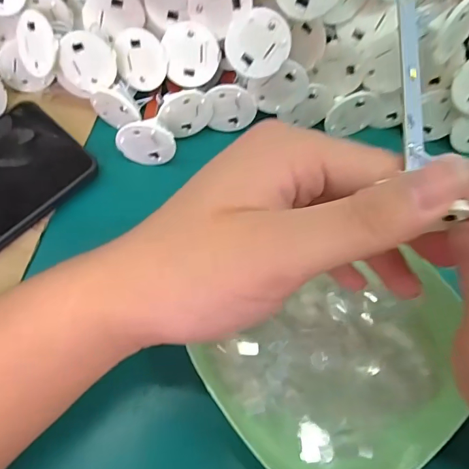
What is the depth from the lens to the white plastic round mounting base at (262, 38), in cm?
25.6
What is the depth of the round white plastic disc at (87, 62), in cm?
27.5
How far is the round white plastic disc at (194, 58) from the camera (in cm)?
27.3
